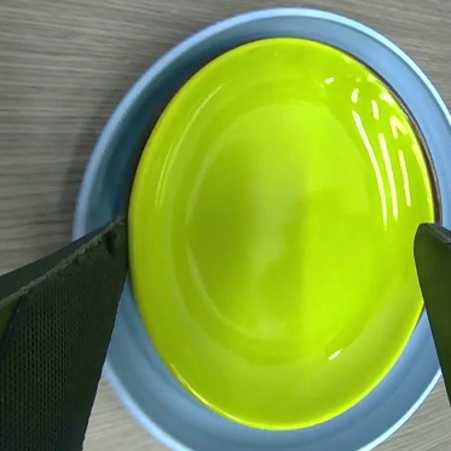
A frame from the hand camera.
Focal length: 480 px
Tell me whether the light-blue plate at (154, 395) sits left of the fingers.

yes

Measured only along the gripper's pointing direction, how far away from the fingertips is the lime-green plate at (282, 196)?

about 3.9 centimeters

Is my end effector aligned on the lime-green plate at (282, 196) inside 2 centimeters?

no

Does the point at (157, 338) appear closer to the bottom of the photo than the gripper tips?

yes

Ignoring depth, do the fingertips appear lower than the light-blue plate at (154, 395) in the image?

no

